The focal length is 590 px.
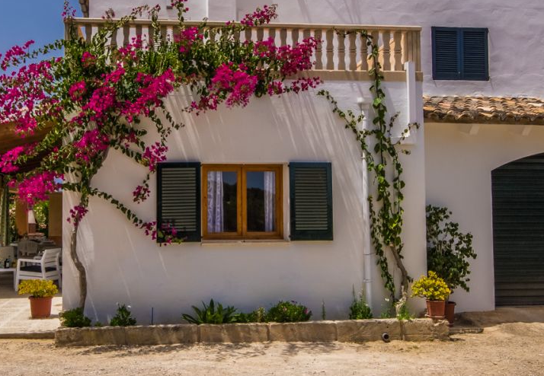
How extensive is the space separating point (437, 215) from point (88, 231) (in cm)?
530

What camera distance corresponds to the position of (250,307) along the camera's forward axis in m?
8.37

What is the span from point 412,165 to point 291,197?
6.21 feet

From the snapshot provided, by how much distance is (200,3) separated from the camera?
1181 centimetres

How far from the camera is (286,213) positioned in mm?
8541

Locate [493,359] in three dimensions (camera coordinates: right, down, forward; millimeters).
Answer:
(2555, 1995, 7229)

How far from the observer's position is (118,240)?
317 inches

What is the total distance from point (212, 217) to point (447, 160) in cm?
399

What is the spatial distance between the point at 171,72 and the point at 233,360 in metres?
3.70

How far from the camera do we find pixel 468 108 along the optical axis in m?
9.50

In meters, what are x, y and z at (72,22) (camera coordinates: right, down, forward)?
(-2.79, -2.31, 8.03)

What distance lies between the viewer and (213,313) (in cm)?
801

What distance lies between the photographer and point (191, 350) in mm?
7313

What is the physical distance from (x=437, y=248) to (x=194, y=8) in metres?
6.53

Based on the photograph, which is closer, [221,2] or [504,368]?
[504,368]

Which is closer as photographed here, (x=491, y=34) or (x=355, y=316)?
(x=355, y=316)

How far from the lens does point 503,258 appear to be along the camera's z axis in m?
10.2

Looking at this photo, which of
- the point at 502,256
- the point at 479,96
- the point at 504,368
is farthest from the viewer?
the point at 479,96

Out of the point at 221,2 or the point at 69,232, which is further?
the point at 221,2

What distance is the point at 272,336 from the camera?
7902 millimetres

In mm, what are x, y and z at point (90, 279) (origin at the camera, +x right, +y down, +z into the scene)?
(-2490, 1257, 7975)

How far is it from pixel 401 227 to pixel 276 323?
2.29m

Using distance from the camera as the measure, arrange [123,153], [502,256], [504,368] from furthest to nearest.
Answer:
[502,256]
[123,153]
[504,368]
